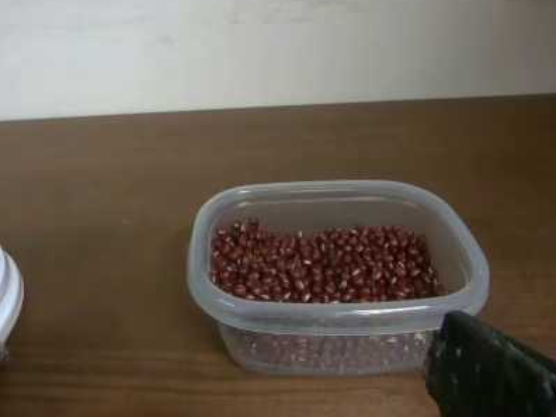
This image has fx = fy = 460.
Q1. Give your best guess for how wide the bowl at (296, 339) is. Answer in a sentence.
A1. The bowl at (296, 339) measures 15.6 cm across.

